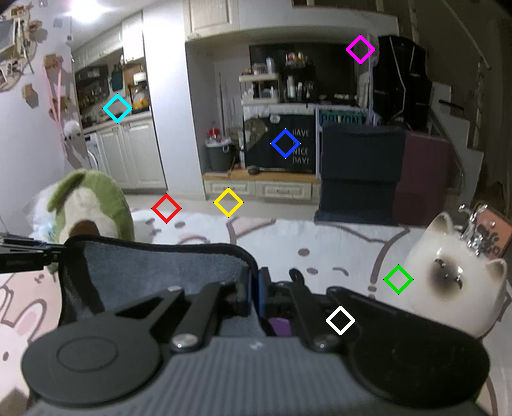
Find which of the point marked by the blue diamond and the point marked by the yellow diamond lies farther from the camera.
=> point marked by the yellow diamond
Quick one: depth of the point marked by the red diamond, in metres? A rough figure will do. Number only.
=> 2.2
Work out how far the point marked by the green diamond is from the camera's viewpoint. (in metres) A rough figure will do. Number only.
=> 0.3
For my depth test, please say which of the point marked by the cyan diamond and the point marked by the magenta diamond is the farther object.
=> point marked by the cyan diamond
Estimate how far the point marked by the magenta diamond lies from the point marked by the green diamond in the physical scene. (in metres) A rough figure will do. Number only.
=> 2.0
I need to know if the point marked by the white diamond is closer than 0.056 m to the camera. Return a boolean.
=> false
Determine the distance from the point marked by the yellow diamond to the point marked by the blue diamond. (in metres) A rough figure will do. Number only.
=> 0.7
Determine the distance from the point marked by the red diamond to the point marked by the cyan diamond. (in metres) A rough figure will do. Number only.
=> 1.6
